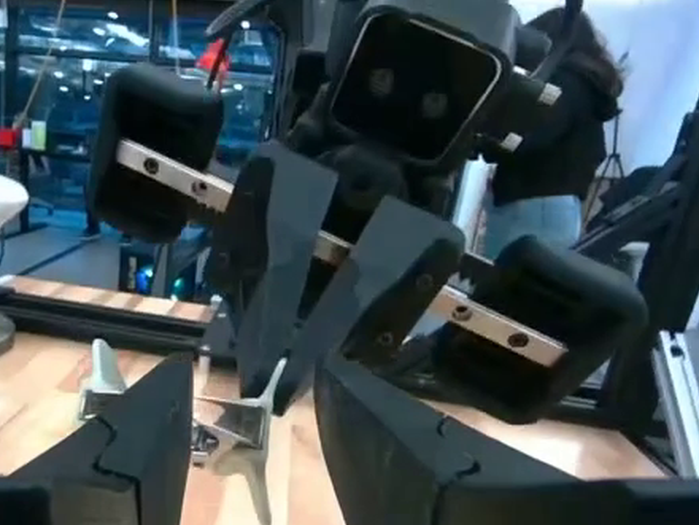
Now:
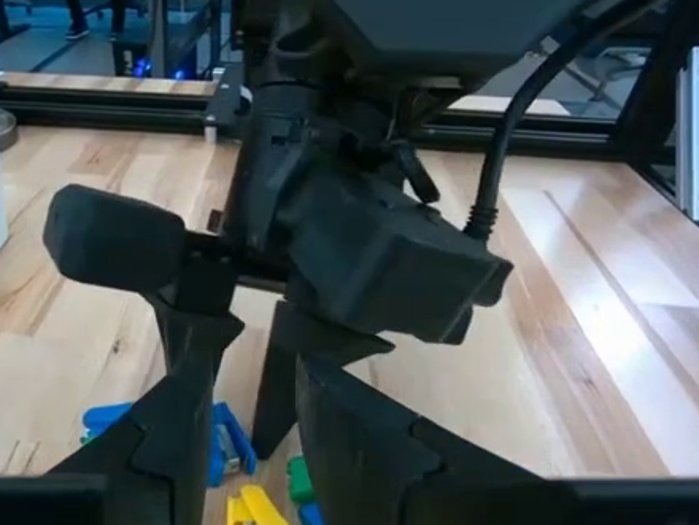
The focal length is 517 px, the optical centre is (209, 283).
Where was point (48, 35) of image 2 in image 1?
[63, 235]
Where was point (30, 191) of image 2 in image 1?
[14, 407]
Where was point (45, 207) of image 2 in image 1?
[24, 427]
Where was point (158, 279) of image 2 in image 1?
moved
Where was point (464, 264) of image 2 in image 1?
moved
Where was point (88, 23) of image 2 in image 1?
[101, 228]
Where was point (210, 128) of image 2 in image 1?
[204, 357]
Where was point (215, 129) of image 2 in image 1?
[208, 359]
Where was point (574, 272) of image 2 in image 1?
out of view
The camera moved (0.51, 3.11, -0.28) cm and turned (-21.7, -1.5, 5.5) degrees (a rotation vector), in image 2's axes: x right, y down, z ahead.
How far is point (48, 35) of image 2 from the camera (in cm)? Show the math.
In image 1: (63, 235)
Lens distortion: small
With the camera's turn undone = (63, 235) rotated by (21.7, 1.5, -5.5) degrees = (48, 37)
Disparity in y = 37 − 35 = 2 px, too small to triangulate
Depth by eye ≈ 380.5 cm
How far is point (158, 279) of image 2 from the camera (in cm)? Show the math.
In image 1: it moved, so can't triangulate
Depth by eye ≈ 17.2 cm
